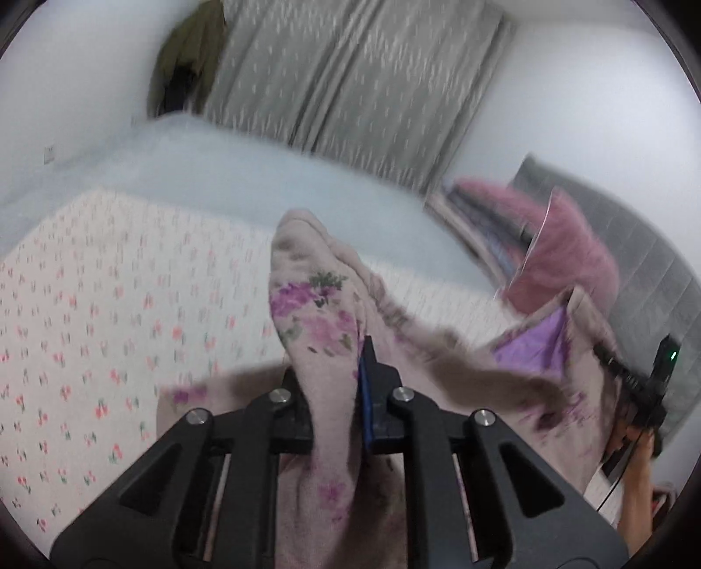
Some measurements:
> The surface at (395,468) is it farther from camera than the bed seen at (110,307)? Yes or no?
no
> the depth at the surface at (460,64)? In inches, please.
65.2 inches
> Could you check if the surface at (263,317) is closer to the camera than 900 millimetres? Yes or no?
yes
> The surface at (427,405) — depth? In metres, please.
0.074 metres
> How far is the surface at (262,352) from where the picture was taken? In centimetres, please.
30.4 centimetres
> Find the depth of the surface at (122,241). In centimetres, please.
32.5 centimetres
